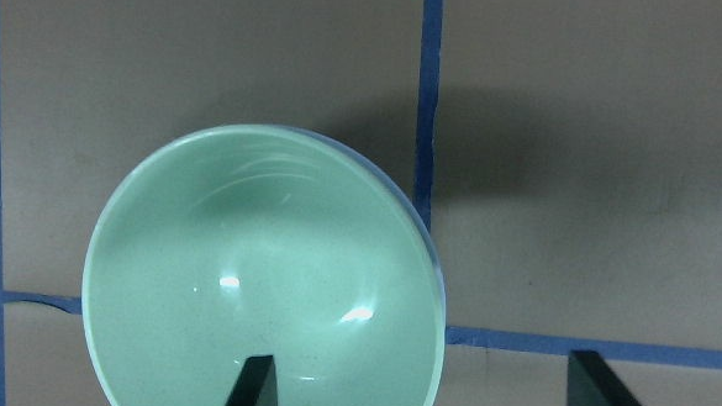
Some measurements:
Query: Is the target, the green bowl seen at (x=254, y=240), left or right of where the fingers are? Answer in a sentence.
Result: The green bowl seen at (x=254, y=240) lies to the gripper's left.
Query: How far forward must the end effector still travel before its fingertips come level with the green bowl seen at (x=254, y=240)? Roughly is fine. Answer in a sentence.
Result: To be level with the green bowl seen at (x=254, y=240), the gripper must still advance 14 cm.
